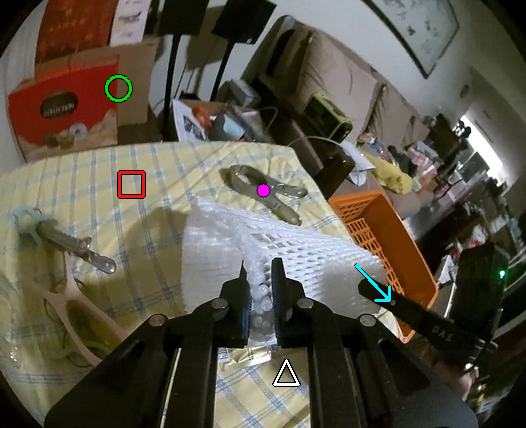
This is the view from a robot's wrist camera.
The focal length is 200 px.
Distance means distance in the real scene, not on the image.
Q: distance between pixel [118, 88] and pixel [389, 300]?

About 67.1 centimetres.

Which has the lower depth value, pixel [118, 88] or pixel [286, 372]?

Pixel [286, 372].

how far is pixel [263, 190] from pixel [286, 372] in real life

About 20.3 centimetres.

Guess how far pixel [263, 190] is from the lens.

About 24.9 centimetres.

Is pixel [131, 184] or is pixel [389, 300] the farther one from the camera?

Pixel [131, 184].

